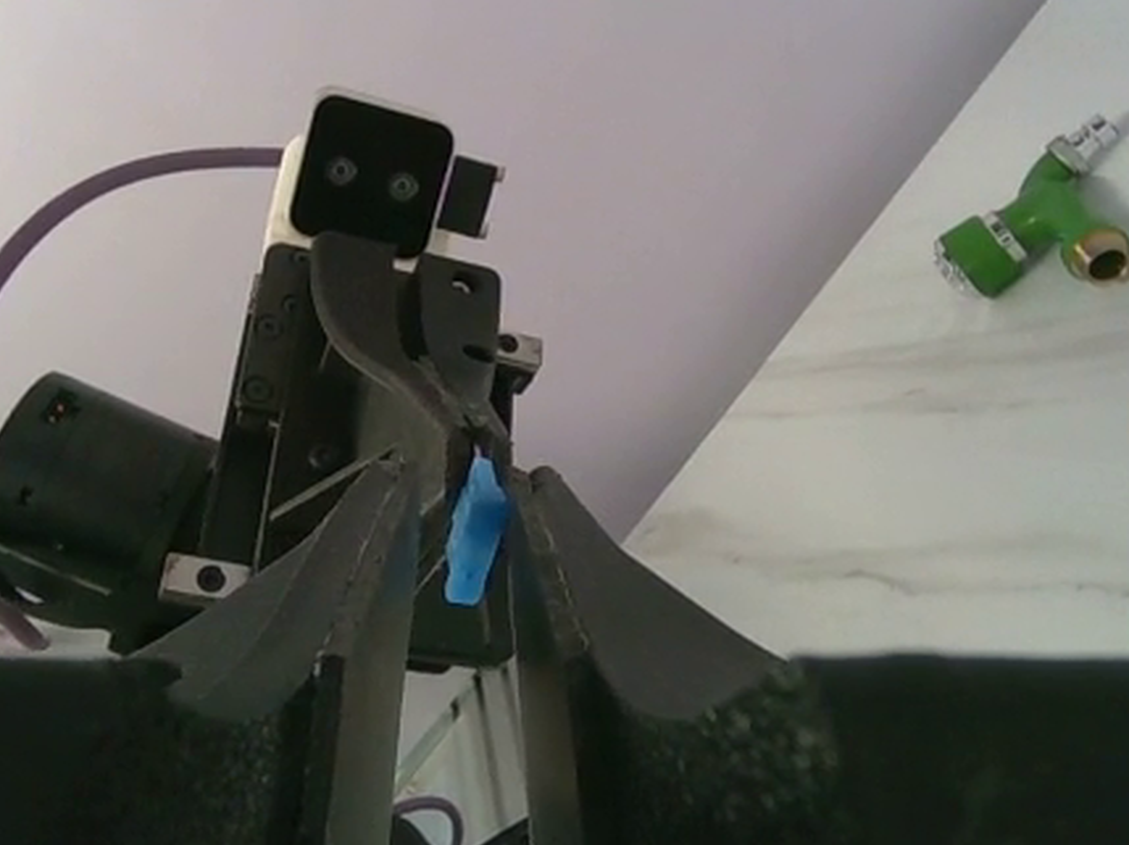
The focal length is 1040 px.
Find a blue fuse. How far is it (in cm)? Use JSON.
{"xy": [482, 506], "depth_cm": 14.9}
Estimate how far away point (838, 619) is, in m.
0.50
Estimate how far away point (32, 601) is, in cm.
30.9
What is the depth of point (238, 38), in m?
0.67
